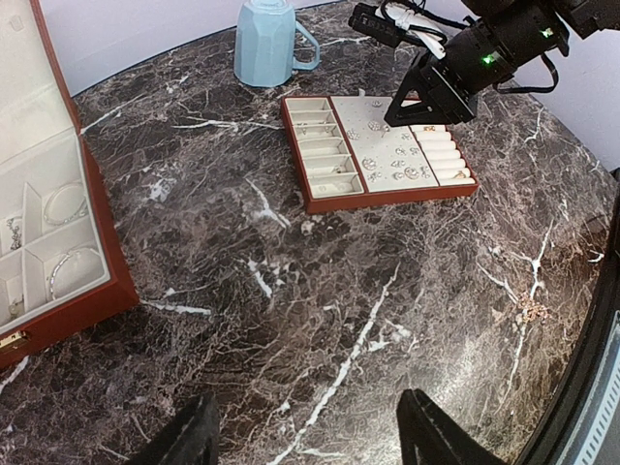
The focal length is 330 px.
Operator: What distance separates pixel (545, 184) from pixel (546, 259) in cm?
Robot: Approx. 14cm.
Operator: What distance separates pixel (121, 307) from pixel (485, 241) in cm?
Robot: Approx. 39cm.
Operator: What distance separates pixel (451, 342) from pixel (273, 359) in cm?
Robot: Approx. 17cm.
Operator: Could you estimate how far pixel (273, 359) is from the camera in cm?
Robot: Approx. 26cm.
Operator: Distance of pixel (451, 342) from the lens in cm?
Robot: Approx. 29cm.
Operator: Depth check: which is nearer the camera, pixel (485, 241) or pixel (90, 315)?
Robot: Pixel (90, 315).
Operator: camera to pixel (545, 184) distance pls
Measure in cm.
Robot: Approx. 42cm.
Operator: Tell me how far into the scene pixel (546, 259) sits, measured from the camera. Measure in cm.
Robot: Approx. 35cm.
